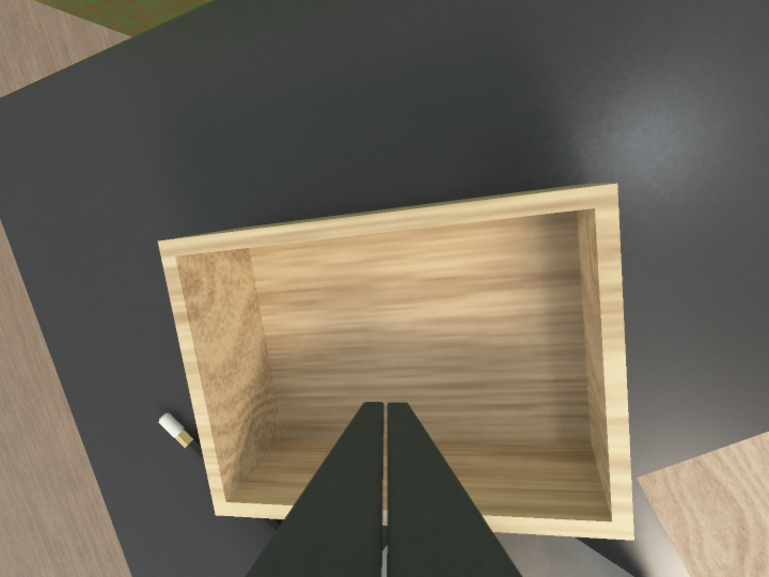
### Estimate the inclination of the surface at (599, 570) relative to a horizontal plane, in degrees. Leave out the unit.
90

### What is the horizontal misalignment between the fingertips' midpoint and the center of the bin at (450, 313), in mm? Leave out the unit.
23

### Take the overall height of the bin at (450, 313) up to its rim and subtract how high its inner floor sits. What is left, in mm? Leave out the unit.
54

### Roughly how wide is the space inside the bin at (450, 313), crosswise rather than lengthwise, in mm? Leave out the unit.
105

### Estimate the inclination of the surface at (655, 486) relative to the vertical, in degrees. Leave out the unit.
69

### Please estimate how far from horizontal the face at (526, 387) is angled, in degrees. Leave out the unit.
0

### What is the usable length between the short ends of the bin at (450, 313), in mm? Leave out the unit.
151

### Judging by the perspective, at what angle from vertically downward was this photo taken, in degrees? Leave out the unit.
19

